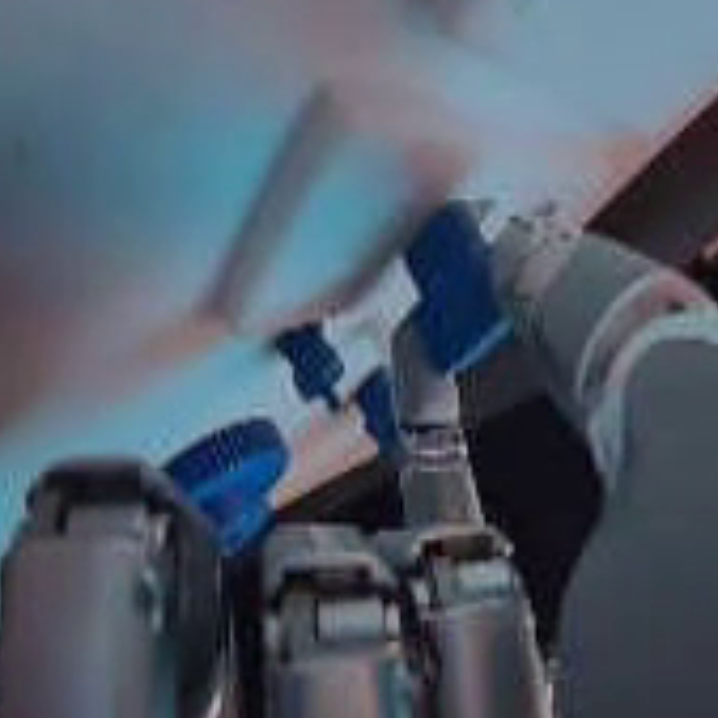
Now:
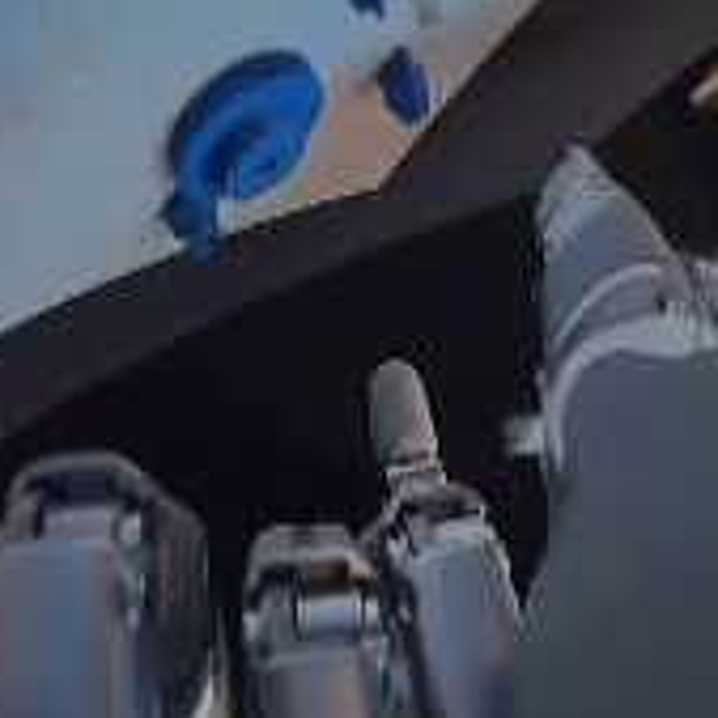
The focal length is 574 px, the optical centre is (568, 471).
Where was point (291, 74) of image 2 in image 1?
[249, 453]
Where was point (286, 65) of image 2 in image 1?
[245, 443]
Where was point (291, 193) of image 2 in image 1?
[274, 498]
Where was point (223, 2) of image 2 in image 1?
[145, 425]
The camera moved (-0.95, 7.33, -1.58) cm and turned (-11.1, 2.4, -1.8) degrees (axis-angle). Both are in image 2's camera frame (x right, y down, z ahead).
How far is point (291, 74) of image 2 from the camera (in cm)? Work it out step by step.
In image 1: (249, 453)
Lens distortion: too large to triangulate
Estimated depth ≈ 16.8 cm
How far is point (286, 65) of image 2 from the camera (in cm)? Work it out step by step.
In image 1: (245, 443)
Lens distortion: too large to triangulate
Estimated depth ≈ 16.6 cm
